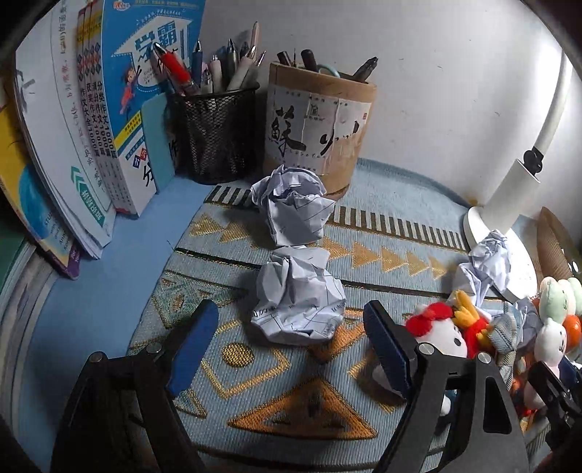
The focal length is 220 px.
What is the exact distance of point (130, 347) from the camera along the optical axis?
0.109m

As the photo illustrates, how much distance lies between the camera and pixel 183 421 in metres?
0.087

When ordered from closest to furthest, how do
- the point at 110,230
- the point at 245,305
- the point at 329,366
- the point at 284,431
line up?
1. the point at 284,431
2. the point at 329,366
3. the point at 245,305
4. the point at 110,230

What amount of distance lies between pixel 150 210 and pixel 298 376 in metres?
0.196

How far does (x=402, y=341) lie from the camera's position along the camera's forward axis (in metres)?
0.074

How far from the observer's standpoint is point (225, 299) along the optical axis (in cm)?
14.3

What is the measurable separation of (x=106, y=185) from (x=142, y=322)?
13.0 centimetres

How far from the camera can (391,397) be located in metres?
0.106

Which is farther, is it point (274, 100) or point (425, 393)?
point (274, 100)

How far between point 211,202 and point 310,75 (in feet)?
0.468

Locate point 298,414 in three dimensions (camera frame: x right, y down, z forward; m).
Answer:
(0.006, 0.097, 0.099)

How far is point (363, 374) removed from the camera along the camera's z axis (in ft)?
0.384

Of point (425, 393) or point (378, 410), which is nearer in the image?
point (425, 393)

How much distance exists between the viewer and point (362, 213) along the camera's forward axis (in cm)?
21.4

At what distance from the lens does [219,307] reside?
138 mm

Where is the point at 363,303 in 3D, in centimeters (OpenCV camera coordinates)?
(5.4, 4.4, 15.1)
